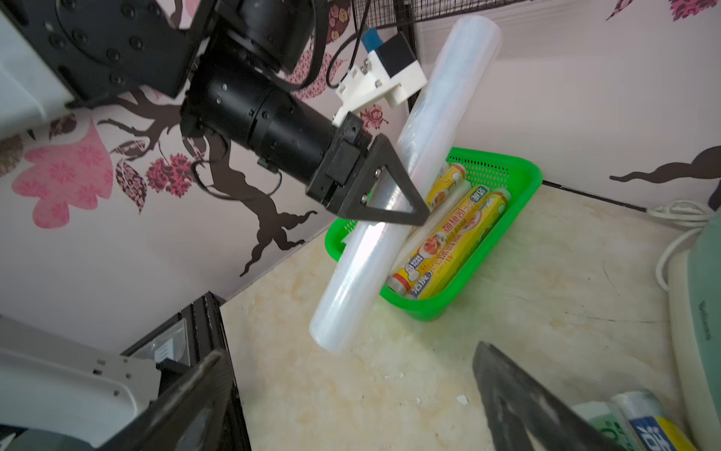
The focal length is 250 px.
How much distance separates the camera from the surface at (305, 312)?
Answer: ~0.492 meters
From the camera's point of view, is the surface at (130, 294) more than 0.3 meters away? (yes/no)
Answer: Yes
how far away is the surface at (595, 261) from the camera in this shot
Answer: ~0.397 meters
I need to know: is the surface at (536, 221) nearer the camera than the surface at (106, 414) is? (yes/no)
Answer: No
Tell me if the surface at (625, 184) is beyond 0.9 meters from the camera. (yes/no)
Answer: No
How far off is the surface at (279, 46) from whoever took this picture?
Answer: ~0.185 meters
